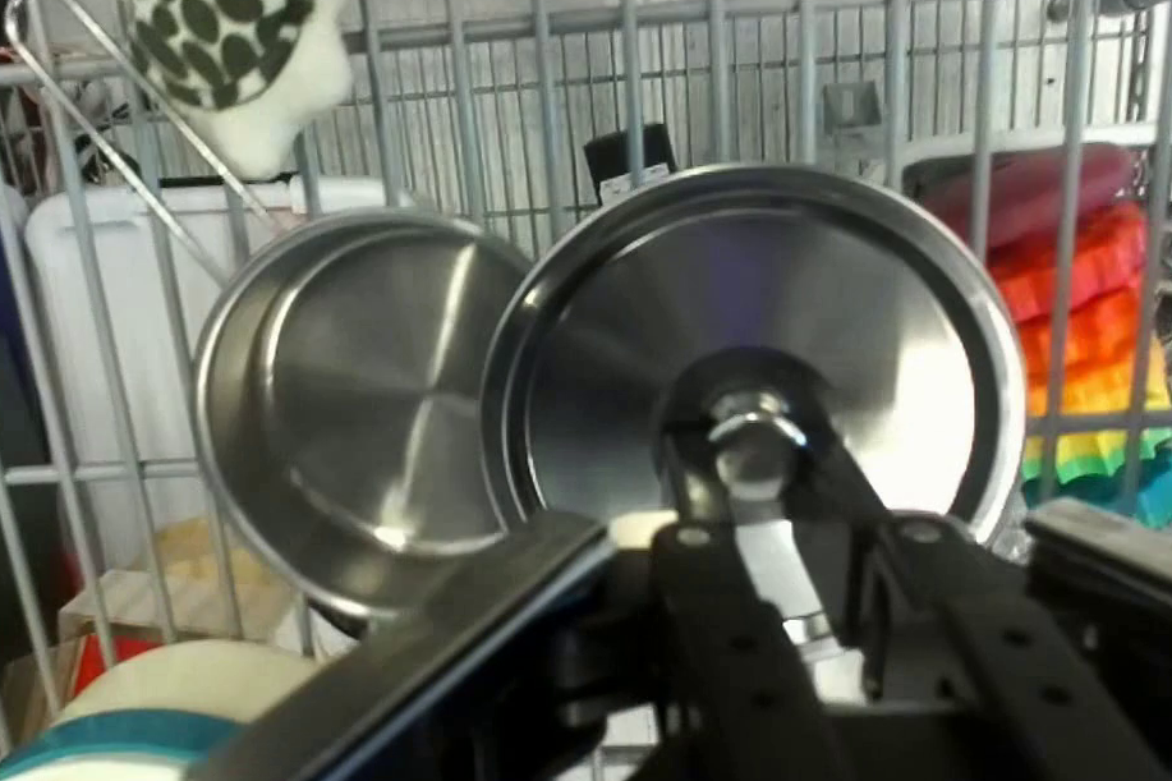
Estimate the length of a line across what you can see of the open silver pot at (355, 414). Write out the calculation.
Actual size ≈ 8.8 cm
Edges: (333, 603), (375, 211)
Size in the image = √((375 - 333)² + (603 - 211)²) = 394 px
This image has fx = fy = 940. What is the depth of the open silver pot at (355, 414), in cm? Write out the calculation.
Depth = focal length × actual size / size in the image = 940 × 8.8 / 394 = 21.0 cm
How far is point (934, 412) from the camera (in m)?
0.178
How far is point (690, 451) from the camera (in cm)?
16.2
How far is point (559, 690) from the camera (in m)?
0.118
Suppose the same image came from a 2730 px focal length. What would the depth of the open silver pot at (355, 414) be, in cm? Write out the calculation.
Depth = focal length × actual size / size in the image = 2730 × 8.8 / 394 = 61.0 cm
